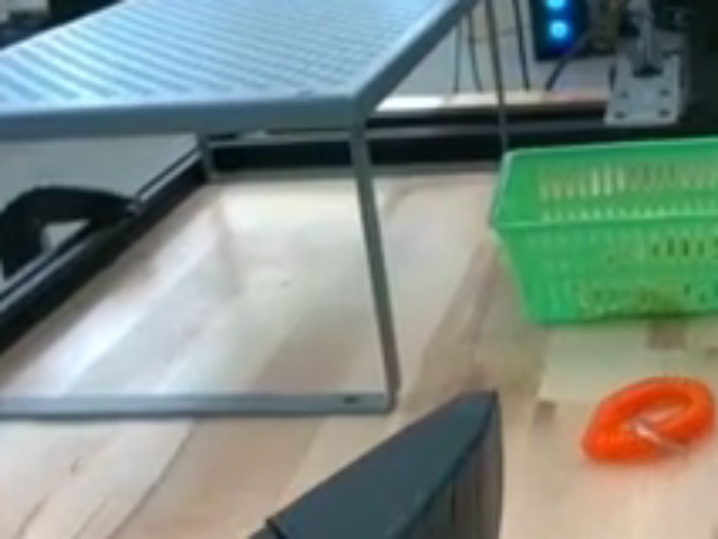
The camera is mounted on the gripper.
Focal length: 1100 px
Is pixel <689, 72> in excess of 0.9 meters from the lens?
Nope.

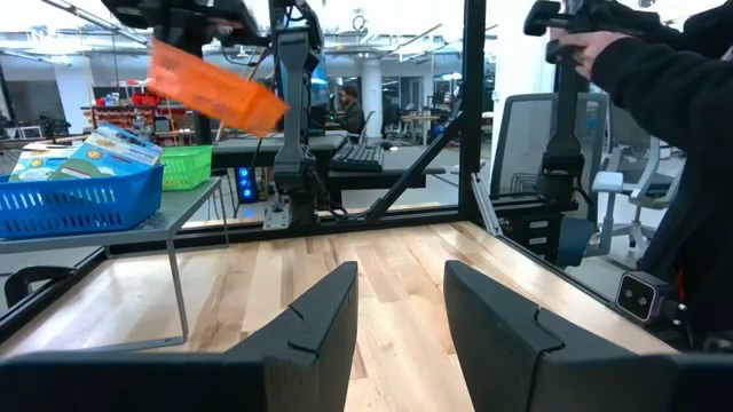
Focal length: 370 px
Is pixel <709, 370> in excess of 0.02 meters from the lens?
Yep.

